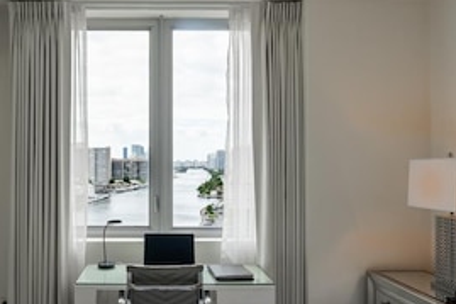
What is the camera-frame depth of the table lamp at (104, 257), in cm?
331.7
